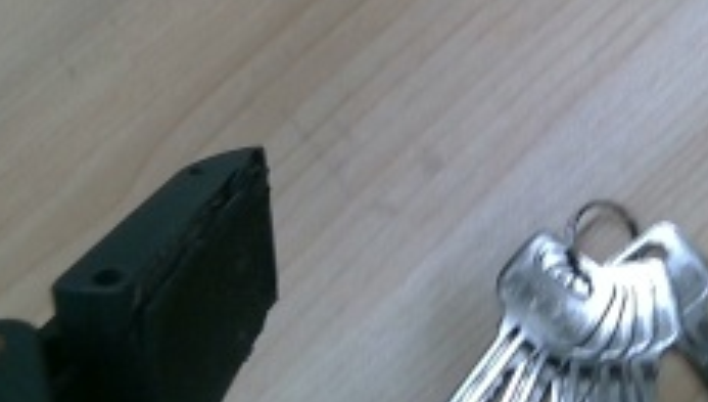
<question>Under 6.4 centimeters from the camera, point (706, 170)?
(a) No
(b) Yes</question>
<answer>a</answer>
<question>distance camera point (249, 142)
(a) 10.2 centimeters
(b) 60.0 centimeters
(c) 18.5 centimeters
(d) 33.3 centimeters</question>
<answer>c</answer>
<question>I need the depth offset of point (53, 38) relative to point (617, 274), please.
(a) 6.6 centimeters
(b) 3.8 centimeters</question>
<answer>a</answer>
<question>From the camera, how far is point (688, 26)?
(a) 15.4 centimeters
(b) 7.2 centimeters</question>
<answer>a</answer>
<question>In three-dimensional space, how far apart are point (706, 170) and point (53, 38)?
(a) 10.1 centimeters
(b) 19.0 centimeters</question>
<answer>b</answer>
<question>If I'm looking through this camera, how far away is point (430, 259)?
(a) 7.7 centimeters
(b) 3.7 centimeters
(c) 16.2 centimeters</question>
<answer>c</answer>
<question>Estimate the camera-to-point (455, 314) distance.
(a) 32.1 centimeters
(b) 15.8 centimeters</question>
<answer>b</answer>
